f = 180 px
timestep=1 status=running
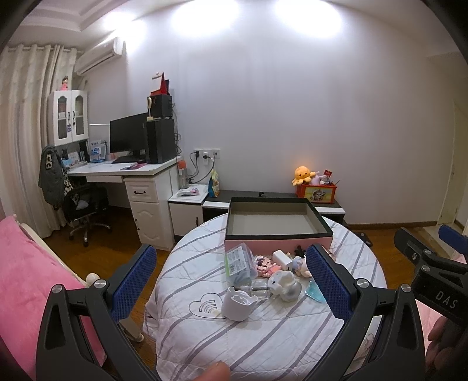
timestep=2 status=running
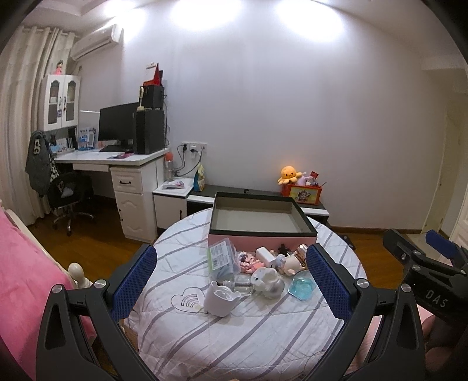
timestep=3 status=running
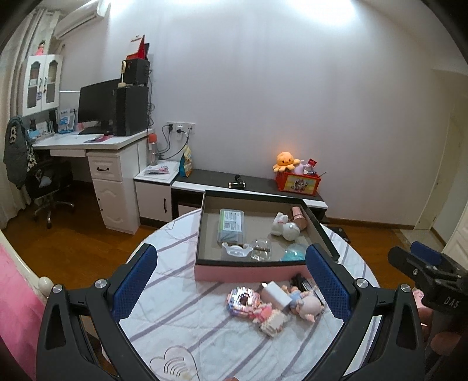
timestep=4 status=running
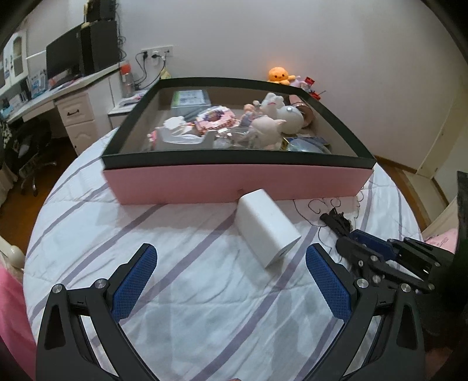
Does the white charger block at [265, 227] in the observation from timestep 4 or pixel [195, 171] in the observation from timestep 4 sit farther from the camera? Pixel [195, 171] in the observation from timestep 4 is further.
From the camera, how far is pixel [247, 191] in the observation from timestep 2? The depth is 1.54m.
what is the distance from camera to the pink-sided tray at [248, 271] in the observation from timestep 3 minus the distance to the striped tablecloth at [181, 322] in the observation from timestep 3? 0.07m.
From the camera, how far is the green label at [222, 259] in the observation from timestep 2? 0.35m.
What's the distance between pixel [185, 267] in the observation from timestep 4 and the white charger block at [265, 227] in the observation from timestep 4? I get 0.07m.
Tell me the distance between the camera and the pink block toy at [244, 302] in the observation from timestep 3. It's about 0.25m away.
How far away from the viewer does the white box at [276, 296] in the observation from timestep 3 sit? That's 0.24m.
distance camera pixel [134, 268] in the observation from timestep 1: 0.08m.
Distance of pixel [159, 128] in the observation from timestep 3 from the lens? 1.38m or so.
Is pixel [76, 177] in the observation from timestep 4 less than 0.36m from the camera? Yes
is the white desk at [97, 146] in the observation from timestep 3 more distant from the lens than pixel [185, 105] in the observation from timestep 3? No
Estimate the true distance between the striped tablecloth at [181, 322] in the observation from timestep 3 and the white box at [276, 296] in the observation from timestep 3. I get 0.15m.
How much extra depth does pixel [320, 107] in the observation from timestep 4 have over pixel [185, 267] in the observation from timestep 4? 0.12m.
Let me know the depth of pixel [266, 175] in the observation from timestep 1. It's about 1.63m away.
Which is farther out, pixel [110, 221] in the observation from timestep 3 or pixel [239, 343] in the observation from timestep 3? The farther one is pixel [110, 221] in the observation from timestep 3.
